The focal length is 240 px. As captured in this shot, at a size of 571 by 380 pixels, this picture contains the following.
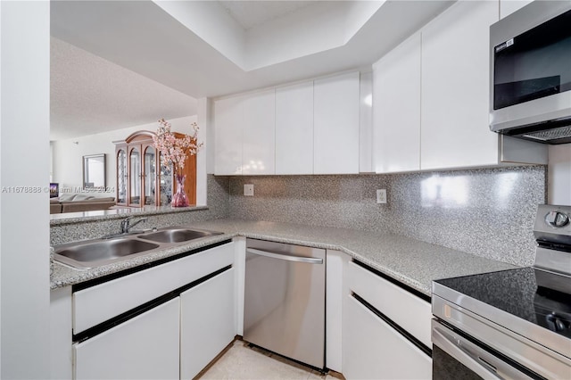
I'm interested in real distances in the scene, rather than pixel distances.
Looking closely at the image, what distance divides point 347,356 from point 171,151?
6.54 ft

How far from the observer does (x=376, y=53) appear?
1.52 metres

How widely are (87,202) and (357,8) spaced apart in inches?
180

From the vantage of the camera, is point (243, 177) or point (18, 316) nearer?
point (18, 316)

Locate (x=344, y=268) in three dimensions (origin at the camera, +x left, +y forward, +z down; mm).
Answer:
(-359, 1448, 478)

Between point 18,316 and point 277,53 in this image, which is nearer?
point 18,316

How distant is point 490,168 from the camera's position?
116 cm

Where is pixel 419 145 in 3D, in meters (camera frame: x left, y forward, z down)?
(-0.68, 1.21, -0.22)

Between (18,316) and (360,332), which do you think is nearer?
(18,316)

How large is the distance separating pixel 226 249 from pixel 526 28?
1773mm

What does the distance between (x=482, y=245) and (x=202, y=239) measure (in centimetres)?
155

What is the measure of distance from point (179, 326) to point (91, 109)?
4.38 m

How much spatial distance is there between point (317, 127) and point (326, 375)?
1710 mm

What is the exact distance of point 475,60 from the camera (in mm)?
941

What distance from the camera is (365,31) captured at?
51.2 inches

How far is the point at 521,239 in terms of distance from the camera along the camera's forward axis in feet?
3.40

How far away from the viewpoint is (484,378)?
65 cm

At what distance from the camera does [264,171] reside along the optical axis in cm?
207

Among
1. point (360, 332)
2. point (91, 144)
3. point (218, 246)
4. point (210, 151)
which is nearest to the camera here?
point (360, 332)

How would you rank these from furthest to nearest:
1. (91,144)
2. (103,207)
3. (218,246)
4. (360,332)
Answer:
(91,144), (103,207), (218,246), (360,332)

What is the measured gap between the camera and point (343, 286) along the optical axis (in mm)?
1452

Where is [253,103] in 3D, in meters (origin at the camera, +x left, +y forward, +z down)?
(0.28, 2.12, -0.77)

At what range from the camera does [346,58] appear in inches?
62.1
